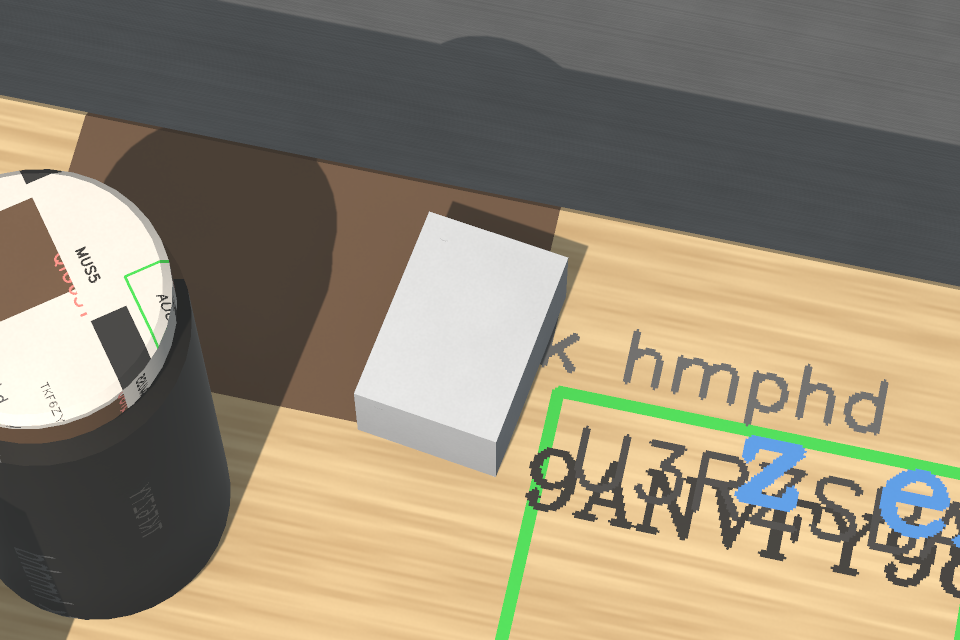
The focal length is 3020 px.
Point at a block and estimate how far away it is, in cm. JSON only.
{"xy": [461, 343], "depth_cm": 80.7}
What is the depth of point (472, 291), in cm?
81.3
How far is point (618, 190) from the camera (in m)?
1.41
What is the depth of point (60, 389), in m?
0.68
